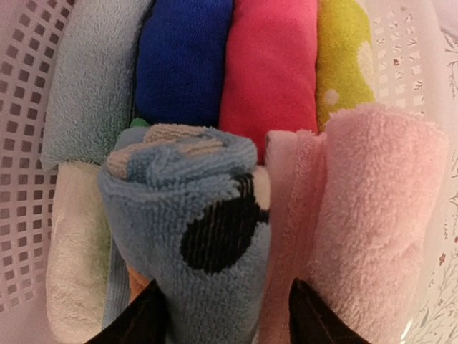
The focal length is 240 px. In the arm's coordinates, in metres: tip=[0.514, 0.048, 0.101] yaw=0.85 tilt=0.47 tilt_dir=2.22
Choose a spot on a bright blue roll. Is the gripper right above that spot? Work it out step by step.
Bright blue roll: pixel (182, 61)
Spot straight below the gripper: (228, 292)
Gap right in the image ≈ -0.020 m
Gap up in the image ≈ 0.108 m
Image right, in the arm's axes = (cos(yaw), sin(yaw)) = (cos(0.85), sin(0.85)) = (0.660, 0.751)
Image up, in the arm's axes = (-sin(yaw), cos(yaw)) = (-0.751, 0.660)
Move = gap right × image right + gap up × image up = -0.020 × (0.660, 0.751) + 0.108 × (-0.751, 0.660) = (-0.094, 0.056) m
Target = tip + move = (0.514, 0.048) + (-0.094, 0.056) = (0.420, 0.104) m
Distance to move = √((-0.094)² + 0.056²) = 0.109 m
Lined up (within 0.02 m)? 0.109 ≥ 0.02, so no
